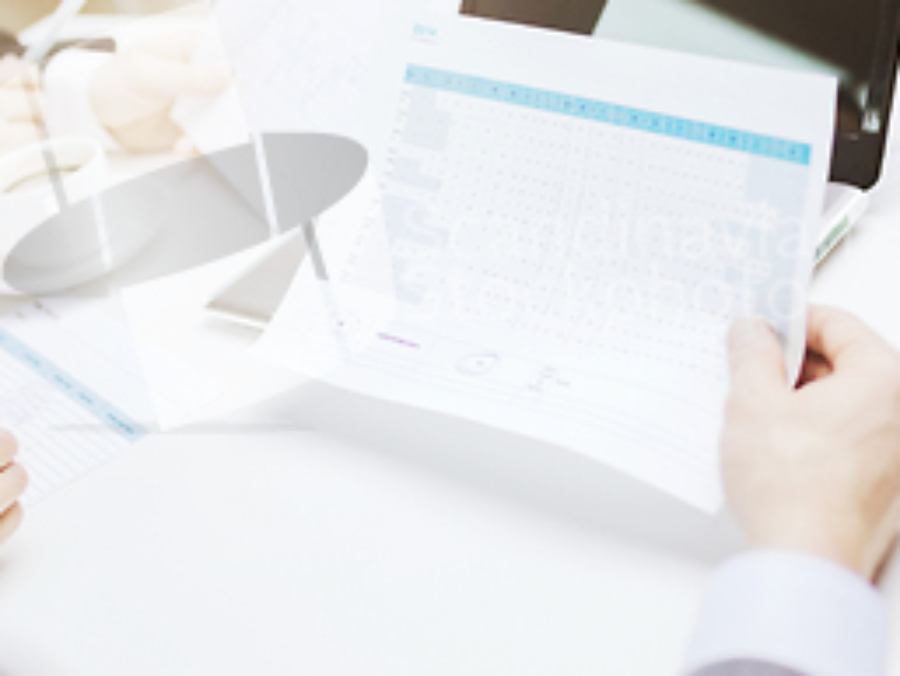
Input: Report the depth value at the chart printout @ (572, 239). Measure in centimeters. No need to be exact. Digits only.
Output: 59
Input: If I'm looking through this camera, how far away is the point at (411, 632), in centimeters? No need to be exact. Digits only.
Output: 51
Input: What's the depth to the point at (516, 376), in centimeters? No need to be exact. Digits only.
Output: 57
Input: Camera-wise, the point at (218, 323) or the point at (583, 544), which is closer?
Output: point at (583, 544)
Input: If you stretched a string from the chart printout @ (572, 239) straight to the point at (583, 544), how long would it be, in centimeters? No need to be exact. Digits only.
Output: 13
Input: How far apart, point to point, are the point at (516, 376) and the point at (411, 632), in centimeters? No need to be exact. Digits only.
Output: 12
